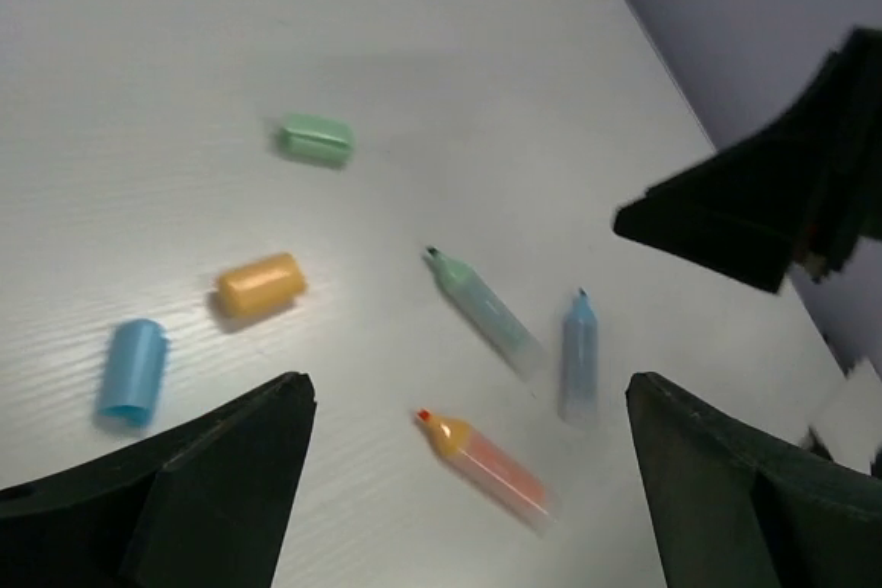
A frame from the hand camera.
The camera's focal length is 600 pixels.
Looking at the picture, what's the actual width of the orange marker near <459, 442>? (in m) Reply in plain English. The real-world width of the orange marker near <459, 442> is close to 0.02 metres.
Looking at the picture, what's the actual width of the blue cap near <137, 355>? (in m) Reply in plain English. The real-world width of the blue cap near <137, 355> is close to 0.02 metres.
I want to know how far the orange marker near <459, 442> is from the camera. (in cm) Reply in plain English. The camera sees the orange marker near <459, 442> at a depth of 33 centimetres.
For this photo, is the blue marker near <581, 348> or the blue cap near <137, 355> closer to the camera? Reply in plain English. The nearer to the camera, of the blue marker near <581, 348> and the blue cap near <137, 355>, is the blue cap.
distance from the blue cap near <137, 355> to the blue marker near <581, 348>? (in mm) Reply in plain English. Measured in 3D, the distance from the blue cap near <137, 355> to the blue marker near <581, 348> is 271 millimetres.
